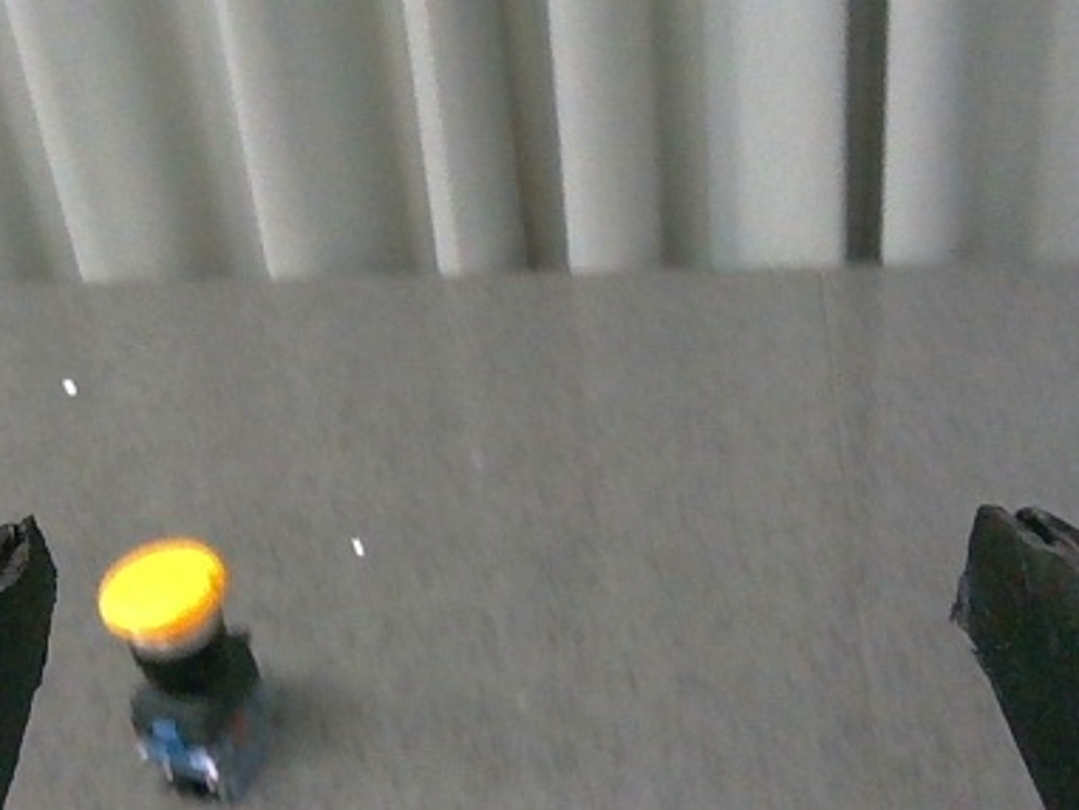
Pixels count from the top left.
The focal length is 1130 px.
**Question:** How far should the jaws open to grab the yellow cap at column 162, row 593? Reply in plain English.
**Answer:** Side to side, the width of the yellow cap at column 162, row 593 is about 4 centimeters.

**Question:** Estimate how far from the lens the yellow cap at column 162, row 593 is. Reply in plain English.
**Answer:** Relative to the camera, the yellow cap at column 162, row 593 sits at a depth of 33 centimeters.

